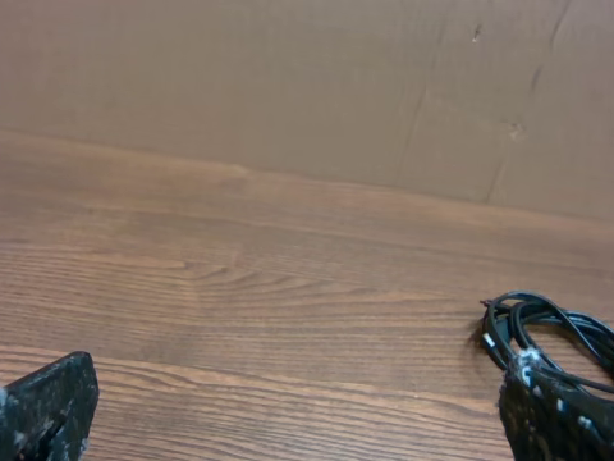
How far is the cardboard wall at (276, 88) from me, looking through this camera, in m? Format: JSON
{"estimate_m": 0.568}

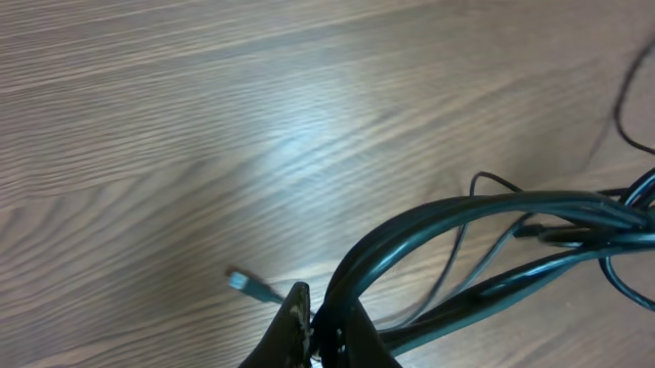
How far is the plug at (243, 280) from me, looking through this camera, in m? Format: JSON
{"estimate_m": 0.298}

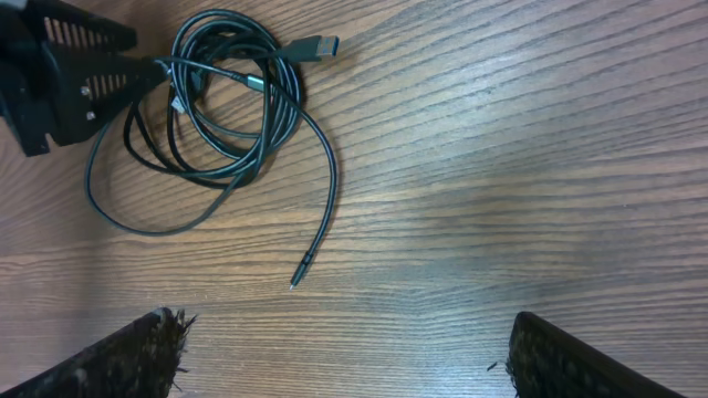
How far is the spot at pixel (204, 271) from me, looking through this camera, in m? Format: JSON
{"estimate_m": 0.323}

